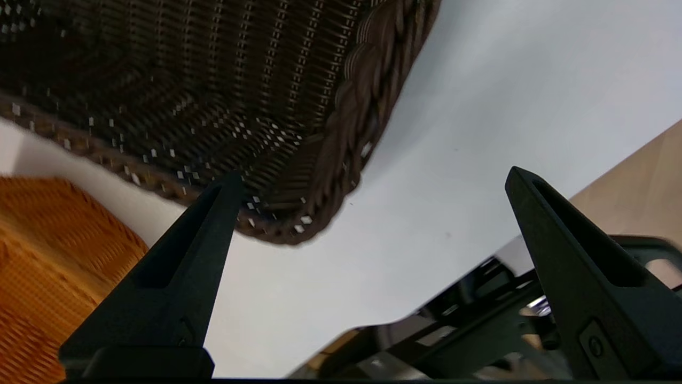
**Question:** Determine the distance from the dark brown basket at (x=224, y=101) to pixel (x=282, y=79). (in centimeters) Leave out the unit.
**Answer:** 5.1

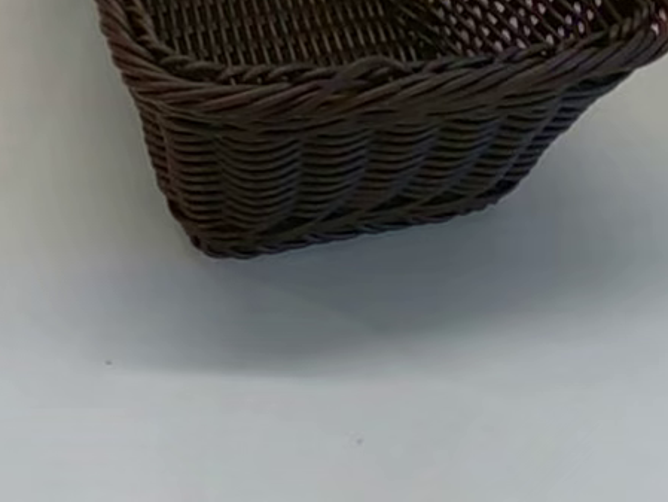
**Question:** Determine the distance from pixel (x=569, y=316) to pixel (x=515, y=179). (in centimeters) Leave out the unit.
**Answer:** 5.3

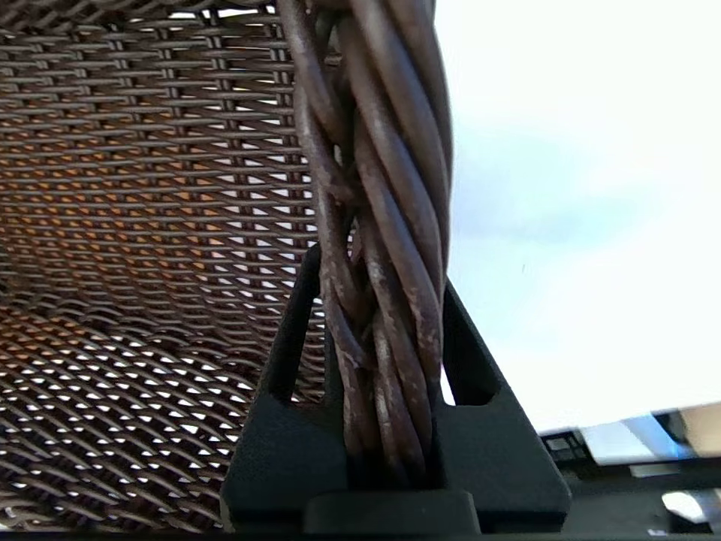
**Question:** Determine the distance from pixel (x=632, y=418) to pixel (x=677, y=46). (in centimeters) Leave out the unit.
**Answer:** 21.5

